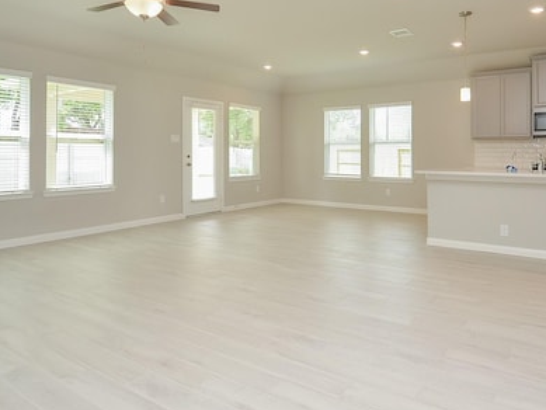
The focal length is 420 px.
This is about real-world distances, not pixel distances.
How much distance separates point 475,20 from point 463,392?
4.48 meters

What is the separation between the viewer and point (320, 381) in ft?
7.43

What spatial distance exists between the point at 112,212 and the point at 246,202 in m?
2.98

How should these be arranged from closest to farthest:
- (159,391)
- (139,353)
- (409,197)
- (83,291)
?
(159,391), (139,353), (83,291), (409,197)

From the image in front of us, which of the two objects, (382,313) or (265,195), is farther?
(265,195)

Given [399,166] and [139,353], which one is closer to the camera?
[139,353]

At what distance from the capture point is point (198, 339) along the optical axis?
2.85m

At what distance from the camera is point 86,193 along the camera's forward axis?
21.3ft

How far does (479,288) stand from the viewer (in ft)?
11.7

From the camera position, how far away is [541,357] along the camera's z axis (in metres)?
2.35

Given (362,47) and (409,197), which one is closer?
(362,47)

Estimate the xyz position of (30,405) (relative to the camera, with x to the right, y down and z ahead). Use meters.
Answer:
(-1.12, 0.93, 2.22)

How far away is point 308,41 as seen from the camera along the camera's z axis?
19.8 ft

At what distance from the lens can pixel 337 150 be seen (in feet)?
30.0

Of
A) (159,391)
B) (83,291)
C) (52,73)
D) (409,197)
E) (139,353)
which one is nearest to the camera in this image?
(159,391)

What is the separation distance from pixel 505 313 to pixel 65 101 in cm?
603

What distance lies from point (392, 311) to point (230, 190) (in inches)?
236

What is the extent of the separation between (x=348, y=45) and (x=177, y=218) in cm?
418

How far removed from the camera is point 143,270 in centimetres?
454

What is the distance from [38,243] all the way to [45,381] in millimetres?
4008

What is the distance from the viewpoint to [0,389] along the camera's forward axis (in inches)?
93.6

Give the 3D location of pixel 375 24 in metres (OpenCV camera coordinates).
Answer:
(1.32, -2.31, 5.11)

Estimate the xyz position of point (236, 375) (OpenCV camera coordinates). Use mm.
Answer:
(-178, 902, 2376)
